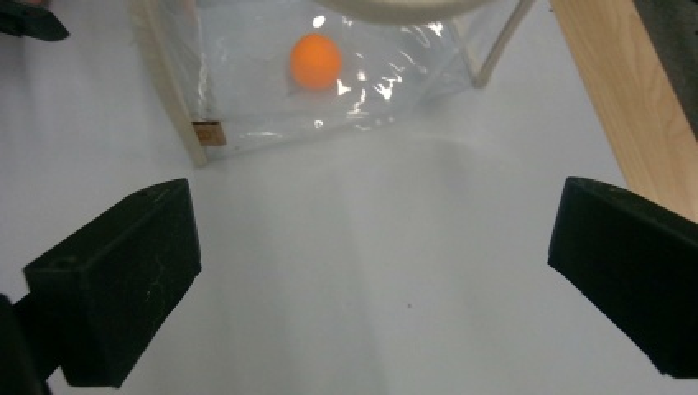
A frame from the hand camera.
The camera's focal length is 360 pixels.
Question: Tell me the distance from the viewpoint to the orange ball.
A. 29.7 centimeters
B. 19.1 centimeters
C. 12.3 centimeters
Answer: A. 29.7 centimeters

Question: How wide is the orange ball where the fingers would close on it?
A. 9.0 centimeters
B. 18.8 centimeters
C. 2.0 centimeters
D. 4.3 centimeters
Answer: D. 4.3 centimeters

